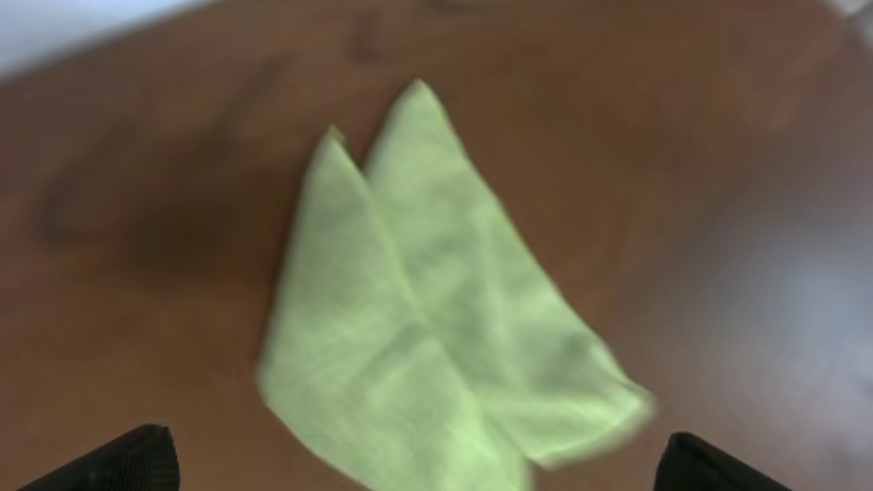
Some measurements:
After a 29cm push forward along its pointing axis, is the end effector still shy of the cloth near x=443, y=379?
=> no
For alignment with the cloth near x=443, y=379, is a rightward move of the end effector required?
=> yes
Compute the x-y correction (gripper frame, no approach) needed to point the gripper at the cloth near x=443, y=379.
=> right 1.8cm and down 12.1cm
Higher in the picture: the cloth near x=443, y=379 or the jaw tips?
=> the cloth near x=443, y=379
